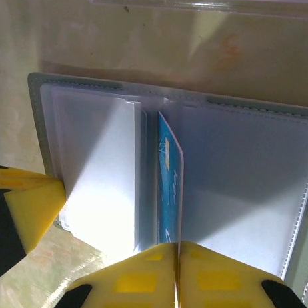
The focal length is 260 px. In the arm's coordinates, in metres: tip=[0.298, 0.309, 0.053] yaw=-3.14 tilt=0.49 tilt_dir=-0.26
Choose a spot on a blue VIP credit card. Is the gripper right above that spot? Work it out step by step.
Blue VIP credit card: at (170, 186)
Going straight down, the gripper lands at: (212, 207)
Offset right in the picture ≈ -0.011 m
Offset up in the picture ≈ 0.018 m
Picture right, in the arm's axes = (cos(yaw), sin(yaw)) = (cos(-3.14), sin(-3.14)) = (-1.000, -0.002)
Picture up, in the arm's axes = (-sin(yaw), cos(yaw)) = (0.002, -1.000)
Move = offset right × picture right + offset up × picture up = -0.011 × (-1.000, -0.002) + 0.018 × (0.002, -1.000) = (0.011, -0.018) m
Target = tip + move = (0.298, 0.309) + (0.011, -0.018) = (0.309, 0.291) m
Length of the move = √(0.011² + (-0.018)²) = 0.021 m
Lined up (within 0.02 m)? 0.021 ≥ 0.02, so no
